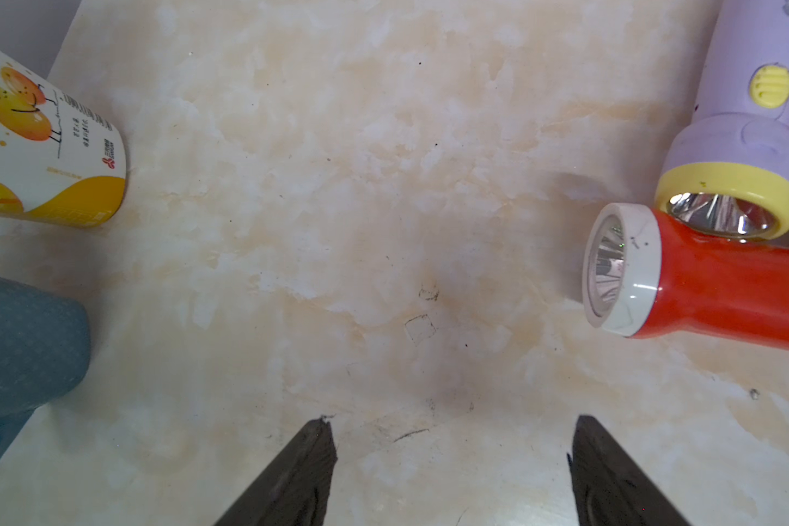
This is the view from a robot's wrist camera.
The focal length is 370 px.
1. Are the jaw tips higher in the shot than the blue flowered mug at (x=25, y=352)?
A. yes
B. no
B
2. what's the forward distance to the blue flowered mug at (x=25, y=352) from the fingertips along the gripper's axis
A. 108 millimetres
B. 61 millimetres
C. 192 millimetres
B
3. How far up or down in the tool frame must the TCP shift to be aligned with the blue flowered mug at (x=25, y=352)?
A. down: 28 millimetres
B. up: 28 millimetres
A
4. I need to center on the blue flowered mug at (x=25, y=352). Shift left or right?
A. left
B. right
A
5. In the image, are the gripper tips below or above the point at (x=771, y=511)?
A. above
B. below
A
